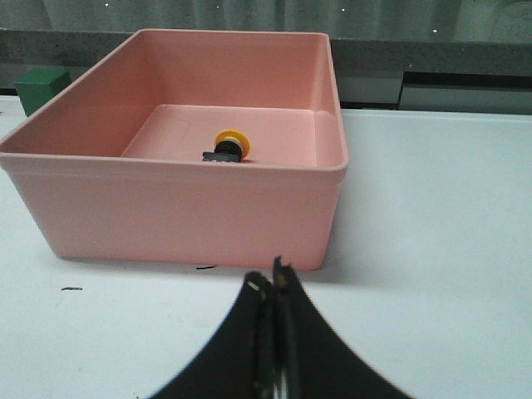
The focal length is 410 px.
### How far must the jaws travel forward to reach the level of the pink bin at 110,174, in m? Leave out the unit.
0.157

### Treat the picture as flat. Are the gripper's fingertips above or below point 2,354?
above

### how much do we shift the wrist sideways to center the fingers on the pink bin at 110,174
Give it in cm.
left: 10.5

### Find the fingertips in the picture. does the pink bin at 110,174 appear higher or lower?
higher

